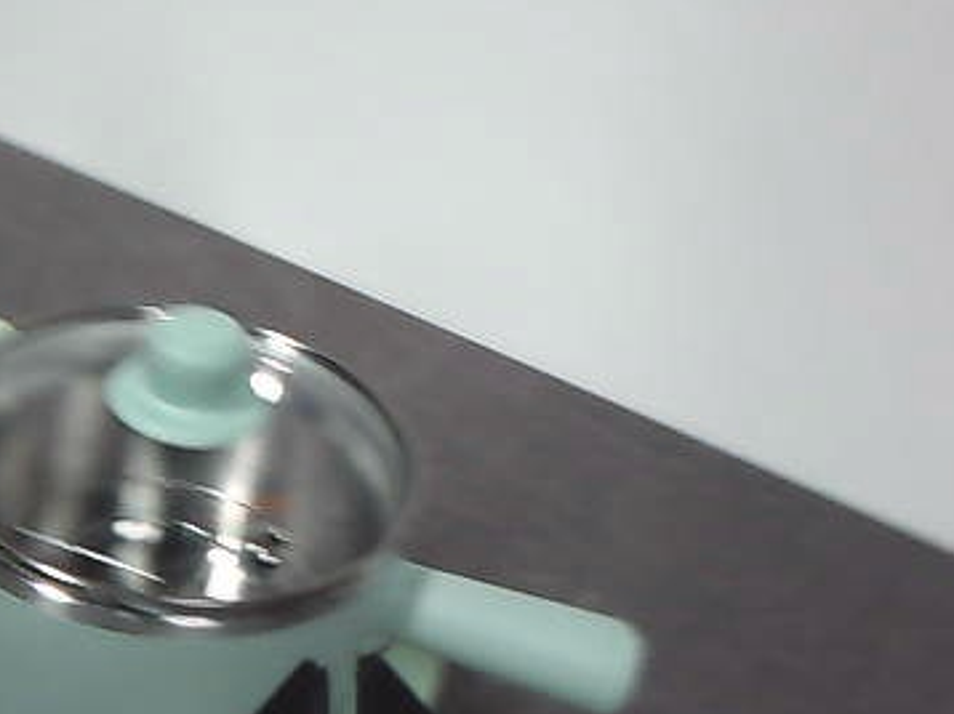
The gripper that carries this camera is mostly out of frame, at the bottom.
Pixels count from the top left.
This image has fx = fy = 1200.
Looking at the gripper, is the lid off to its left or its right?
The answer is left.
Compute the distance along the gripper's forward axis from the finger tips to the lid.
29.7 cm.
